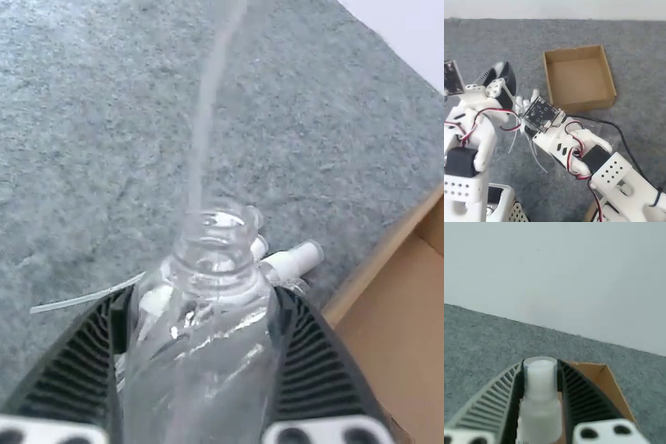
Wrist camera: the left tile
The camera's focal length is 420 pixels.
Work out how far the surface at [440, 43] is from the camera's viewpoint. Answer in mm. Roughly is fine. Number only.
410
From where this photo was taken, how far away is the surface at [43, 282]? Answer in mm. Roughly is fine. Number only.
240
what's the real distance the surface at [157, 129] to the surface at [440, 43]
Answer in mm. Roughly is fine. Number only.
300
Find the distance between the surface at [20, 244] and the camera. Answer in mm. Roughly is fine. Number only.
248
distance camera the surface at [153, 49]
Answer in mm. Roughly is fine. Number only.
354
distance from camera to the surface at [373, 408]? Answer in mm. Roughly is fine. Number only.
82
